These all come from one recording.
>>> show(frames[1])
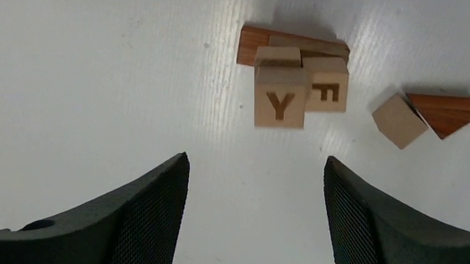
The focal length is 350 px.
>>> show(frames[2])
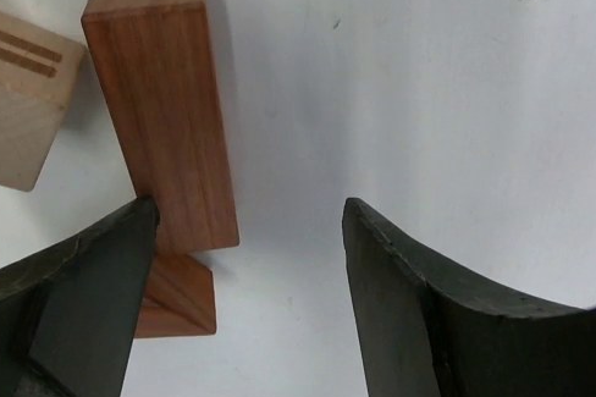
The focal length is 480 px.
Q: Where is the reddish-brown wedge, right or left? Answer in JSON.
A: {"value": "left"}
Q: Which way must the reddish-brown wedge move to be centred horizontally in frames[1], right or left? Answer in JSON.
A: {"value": "left"}
